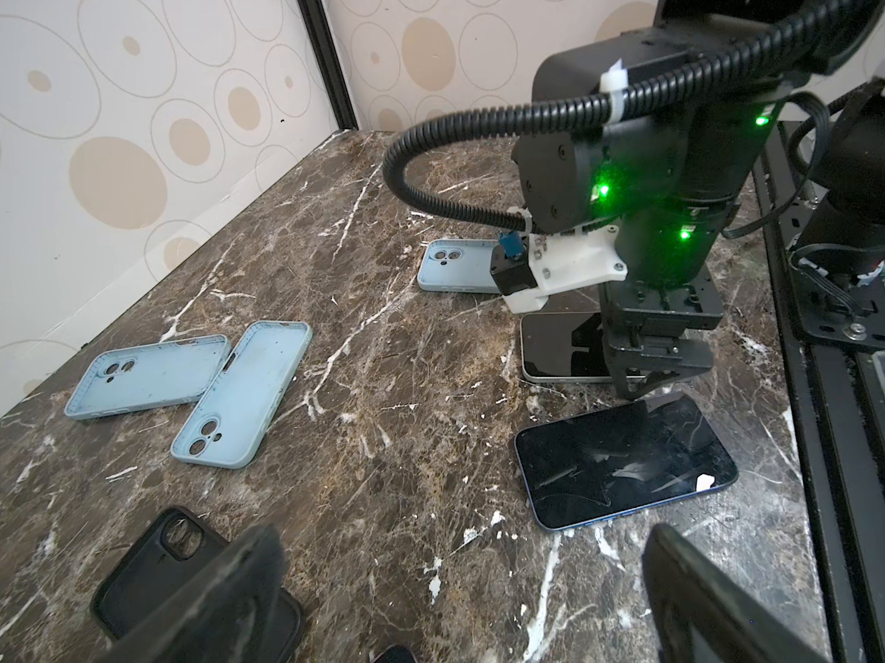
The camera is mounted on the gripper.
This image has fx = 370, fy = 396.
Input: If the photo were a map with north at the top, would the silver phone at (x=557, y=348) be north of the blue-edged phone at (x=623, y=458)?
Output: yes
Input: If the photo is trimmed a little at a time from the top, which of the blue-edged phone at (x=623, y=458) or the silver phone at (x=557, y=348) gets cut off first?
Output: the silver phone
